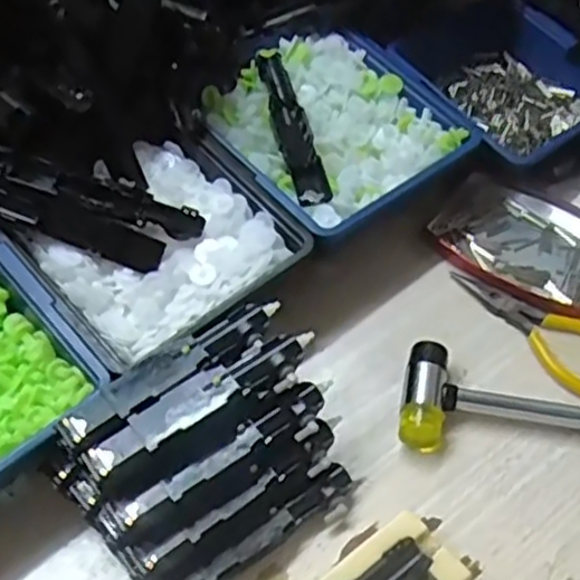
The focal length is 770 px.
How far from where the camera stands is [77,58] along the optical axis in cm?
46.4

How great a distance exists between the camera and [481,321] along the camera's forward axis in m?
0.488

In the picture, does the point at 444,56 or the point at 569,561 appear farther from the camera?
the point at 444,56

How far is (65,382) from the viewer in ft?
1.359

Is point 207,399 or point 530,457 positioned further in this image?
point 530,457

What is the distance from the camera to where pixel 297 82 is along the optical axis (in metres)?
0.546

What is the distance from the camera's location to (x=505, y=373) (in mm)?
460

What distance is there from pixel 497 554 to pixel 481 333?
14.2cm

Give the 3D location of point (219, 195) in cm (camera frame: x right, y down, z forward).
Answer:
(-4.4, -5.9, 48.4)

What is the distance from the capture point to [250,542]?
38.2cm

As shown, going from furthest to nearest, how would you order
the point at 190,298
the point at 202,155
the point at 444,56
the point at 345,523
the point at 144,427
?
the point at 444,56 > the point at 202,155 > the point at 190,298 > the point at 345,523 > the point at 144,427

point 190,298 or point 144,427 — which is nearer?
point 144,427

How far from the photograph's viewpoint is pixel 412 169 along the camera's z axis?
0.509 meters

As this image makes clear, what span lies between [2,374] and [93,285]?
2.88 inches

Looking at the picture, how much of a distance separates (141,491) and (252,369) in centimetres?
8.0

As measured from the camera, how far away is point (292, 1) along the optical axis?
553mm

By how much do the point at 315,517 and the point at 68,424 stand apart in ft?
0.456

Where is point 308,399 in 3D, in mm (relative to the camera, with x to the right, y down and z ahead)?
(10, 57, 401)

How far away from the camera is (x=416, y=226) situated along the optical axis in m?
0.535

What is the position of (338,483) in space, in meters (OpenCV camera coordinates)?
(0.026, 0.105, 0.413)

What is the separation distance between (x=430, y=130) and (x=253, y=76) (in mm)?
128

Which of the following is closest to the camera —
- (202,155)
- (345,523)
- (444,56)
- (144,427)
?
(144,427)

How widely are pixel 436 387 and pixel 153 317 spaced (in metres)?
0.168
